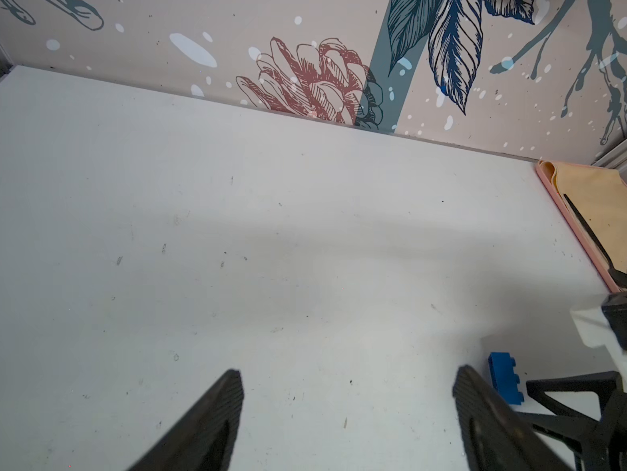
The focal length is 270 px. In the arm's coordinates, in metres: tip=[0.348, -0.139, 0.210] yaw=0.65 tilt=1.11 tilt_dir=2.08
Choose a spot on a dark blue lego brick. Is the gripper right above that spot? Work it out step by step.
Dark blue lego brick: at (505, 379)
Going straight down, the gripper lands at: (286, 411)
Offset right in the image ≈ 0.235 m
Offset up in the image ≈ 0.030 m
Image right, in the arm's axes = (cos(yaw), sin(yaw)) = (cos(0.65), sin(0.65)) = (0.796, 0.605)
Image up, in the arm's axes = (-sin(yaw), cos(yaw)) = (-0.605, 0.796)
Move = offset right × image right + offset up × image up = 0.235 × (0.796, 0.605) + 0.030 × (-0.605, 0.796) = (0.169, 0.166) m
Goal = tip + move = (0.348, -0.139) + (0.169, 0.166) = (0.517, 0.027) m
Length of the move = √(0.169² + 0.166²) = 0.237 m
Lined up (within 0.02 m)? 0.237 ≥ 0.02, so no
